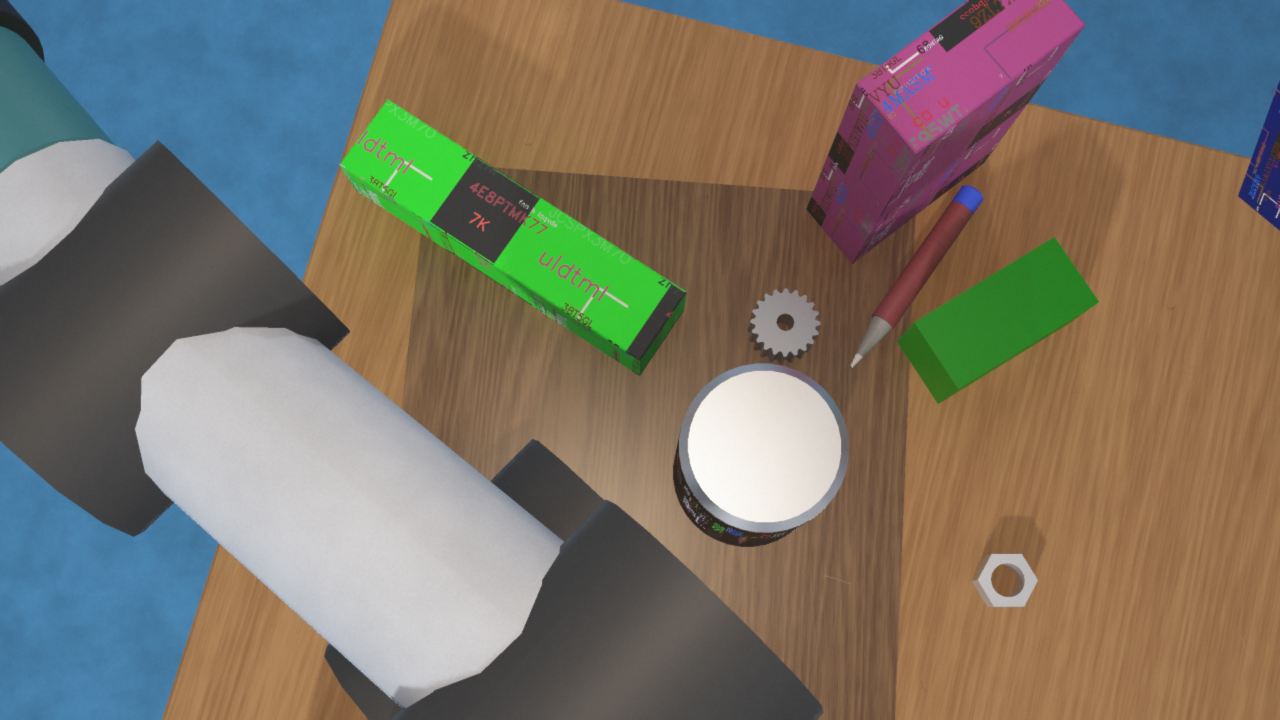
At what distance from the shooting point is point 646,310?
694mm

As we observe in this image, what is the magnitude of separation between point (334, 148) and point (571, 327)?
92.0 cm

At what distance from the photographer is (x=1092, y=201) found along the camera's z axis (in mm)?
750

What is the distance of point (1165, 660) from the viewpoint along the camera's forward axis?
0.705m

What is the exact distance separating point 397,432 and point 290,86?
3.865ft

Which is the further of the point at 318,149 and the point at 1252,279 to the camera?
the point at 318,149

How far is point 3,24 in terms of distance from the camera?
57.2cm

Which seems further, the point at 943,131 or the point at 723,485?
the point at 723,485

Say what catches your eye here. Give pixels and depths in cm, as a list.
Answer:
- gear [789,315]: 71.7 cm
- nut [1021,573]: 70.2 cm

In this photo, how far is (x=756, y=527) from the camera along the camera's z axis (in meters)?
0.609

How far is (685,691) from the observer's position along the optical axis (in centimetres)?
42.5

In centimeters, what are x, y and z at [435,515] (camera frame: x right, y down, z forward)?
(-6.7, 5.1, 46.6)

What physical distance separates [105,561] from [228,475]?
109.7 centimetres

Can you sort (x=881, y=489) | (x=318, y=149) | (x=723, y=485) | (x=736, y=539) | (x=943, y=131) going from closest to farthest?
(x=943, y=131) < (x=723, y=485) < (x=736, y=539) < (x=881, y=489) < (x=318, y=149)

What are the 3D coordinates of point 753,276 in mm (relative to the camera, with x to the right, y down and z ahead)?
(59, -44, 741)

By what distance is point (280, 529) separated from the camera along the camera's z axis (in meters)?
0.471

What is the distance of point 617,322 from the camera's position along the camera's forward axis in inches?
27.28

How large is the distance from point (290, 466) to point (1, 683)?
1158mm
